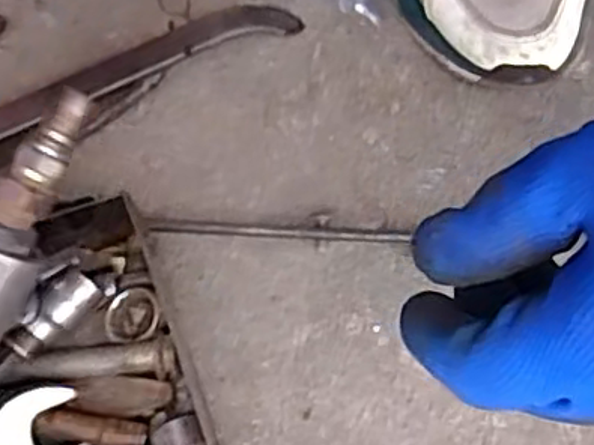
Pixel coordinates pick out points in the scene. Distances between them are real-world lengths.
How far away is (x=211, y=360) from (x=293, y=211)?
7.9 cm

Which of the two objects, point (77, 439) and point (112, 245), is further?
point (112, 245)

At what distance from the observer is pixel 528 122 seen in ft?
1.431

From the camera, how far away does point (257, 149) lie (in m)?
0.448

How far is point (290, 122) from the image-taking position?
45.3cm

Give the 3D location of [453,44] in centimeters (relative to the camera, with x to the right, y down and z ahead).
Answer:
(7.9, -9.1, 42.7)

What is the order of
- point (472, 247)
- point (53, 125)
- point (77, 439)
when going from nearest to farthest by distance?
point (472, 247) < point (53, 125) < point (77, 439)

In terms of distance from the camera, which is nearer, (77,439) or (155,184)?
(77,439)

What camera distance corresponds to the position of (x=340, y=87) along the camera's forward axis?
0.457 meters

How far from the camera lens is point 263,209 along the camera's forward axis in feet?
1.424

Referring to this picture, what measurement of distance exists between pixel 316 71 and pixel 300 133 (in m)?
0.039

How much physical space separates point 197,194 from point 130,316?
6.7 centimetres

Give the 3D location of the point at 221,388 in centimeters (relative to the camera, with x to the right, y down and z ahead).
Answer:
(-3.0, 7.1, 40.0)

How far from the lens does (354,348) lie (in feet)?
1.320

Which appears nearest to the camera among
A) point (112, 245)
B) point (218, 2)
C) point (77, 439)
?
point (77, 439)

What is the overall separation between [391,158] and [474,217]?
0.701 ft

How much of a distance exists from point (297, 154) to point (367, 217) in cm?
5.0

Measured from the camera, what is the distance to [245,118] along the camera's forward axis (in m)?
0.457

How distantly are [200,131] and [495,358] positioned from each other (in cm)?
27.2

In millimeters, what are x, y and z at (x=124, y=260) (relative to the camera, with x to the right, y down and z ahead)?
(-74, 15, 410)

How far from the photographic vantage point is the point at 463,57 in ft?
1.414

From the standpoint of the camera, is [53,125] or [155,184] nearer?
[53,125]

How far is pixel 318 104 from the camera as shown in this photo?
45.5 centimetres
